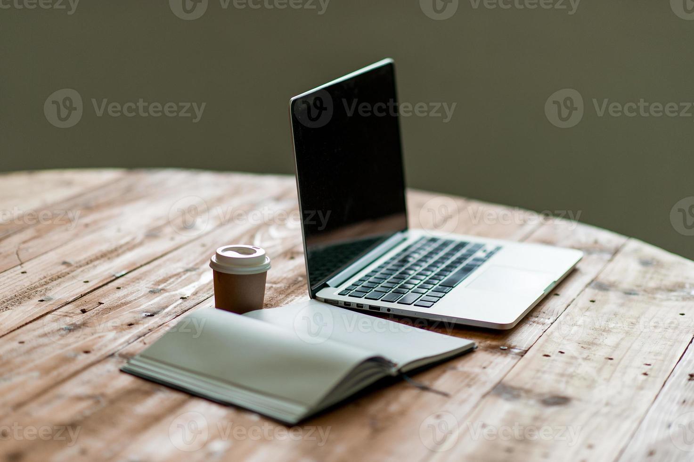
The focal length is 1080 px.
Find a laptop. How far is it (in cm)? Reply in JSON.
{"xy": [379, 219], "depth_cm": 117.3}
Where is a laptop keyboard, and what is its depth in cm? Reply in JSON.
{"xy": [422, 272], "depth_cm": 110.0}
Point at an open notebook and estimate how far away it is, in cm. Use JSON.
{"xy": [289, 356], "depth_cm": 88.2}
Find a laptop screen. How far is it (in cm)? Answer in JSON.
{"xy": [348, 168], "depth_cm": 110.8}
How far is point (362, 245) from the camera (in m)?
1.132
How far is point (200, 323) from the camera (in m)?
0.932
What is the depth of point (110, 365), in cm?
92.7
